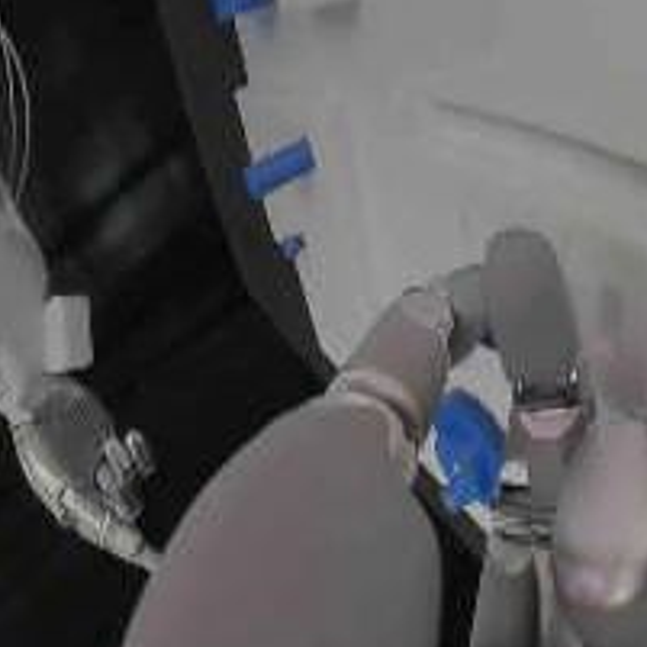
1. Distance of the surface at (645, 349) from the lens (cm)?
10.2
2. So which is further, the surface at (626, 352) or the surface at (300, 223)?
surface at (300, 223)
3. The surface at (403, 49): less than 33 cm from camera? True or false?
true
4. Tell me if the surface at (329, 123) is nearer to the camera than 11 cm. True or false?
false
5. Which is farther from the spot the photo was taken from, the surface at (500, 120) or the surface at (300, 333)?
surface at (300, 333)
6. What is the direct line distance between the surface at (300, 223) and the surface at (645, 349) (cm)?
24.6
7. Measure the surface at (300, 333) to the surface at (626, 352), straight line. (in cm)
44.0
